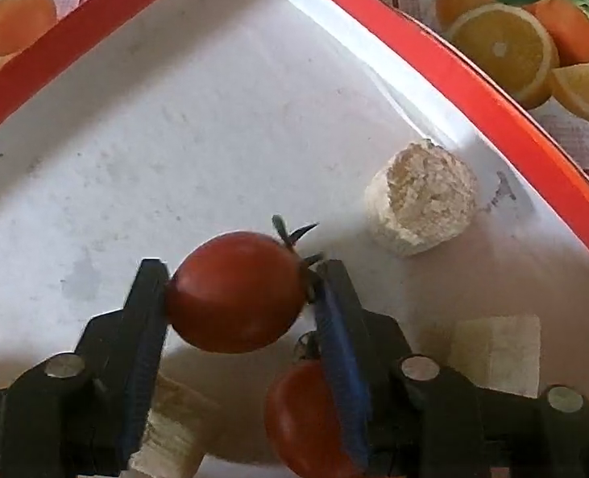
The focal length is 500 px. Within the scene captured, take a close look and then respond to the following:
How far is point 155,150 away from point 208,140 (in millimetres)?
18

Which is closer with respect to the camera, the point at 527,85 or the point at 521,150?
the point at 521,150

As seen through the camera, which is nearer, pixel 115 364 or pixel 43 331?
pixel 115 364

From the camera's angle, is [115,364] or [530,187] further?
[530,187]

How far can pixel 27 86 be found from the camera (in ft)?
0.470

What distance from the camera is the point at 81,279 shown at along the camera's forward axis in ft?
0.471

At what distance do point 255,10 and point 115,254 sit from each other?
98 millimetres

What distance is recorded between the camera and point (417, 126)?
5.92 inches

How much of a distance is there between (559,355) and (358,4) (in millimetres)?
122

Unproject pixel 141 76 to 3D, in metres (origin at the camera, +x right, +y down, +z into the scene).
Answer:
(-0.053, -0.055, 0.158)

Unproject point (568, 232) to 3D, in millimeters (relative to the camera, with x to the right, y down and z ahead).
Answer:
(81, 1, 131)

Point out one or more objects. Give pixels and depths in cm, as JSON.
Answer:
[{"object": "red tomato", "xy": [236, 293], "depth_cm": 10.6}]

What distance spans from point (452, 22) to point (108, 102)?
5.03 inches

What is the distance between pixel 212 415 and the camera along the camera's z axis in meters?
0.116

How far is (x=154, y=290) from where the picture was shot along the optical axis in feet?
0.343

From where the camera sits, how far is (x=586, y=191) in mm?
114

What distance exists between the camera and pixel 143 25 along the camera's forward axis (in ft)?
0.506

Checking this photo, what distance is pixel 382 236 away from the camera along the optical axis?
0.441ft
